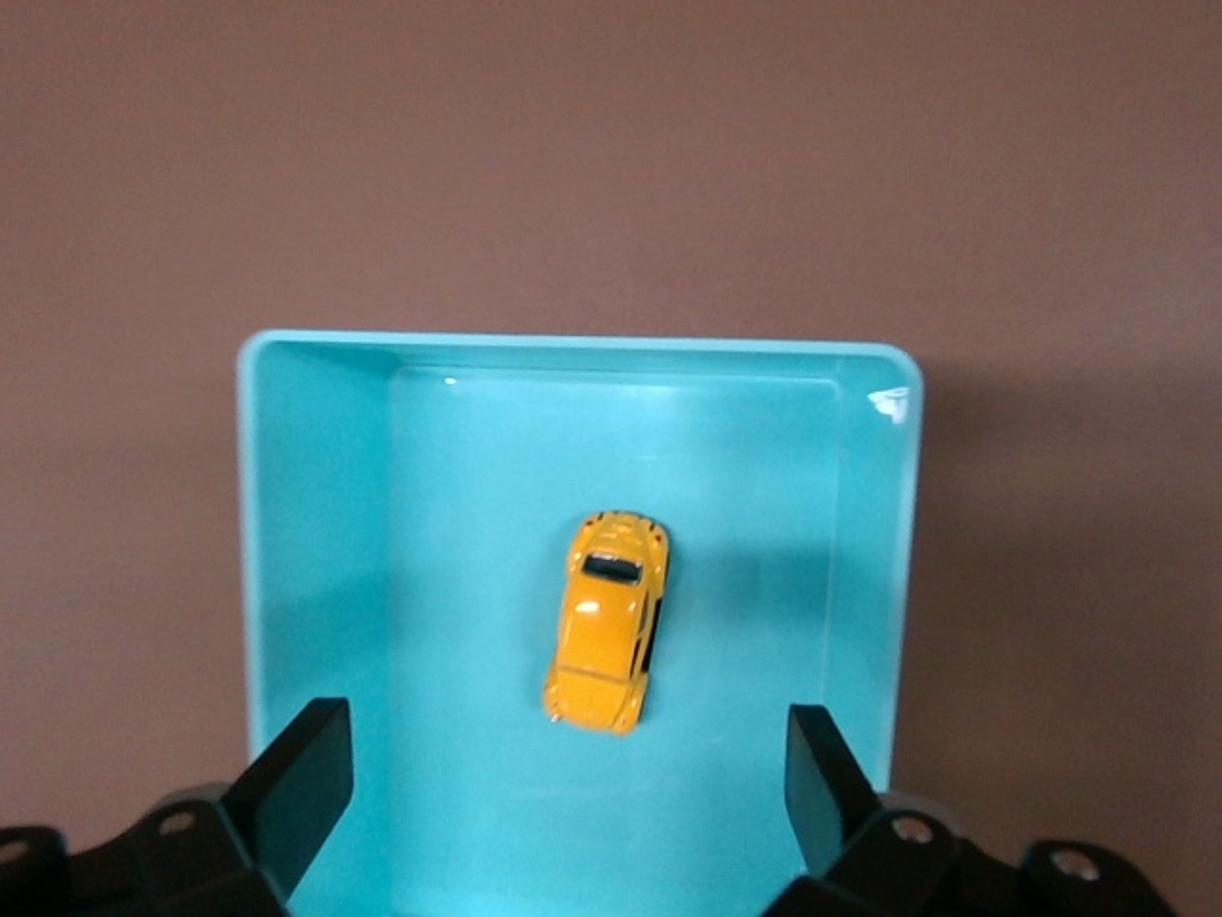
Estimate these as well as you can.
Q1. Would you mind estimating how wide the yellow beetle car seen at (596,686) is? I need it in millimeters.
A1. 43mm

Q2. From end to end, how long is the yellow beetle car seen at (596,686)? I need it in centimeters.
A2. 10.3cm

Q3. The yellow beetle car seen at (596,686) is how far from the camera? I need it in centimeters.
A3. 33.7cm

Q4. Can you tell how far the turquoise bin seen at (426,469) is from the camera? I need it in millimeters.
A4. 370mm

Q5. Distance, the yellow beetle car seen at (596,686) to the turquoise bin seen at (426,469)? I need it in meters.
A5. 0.135m

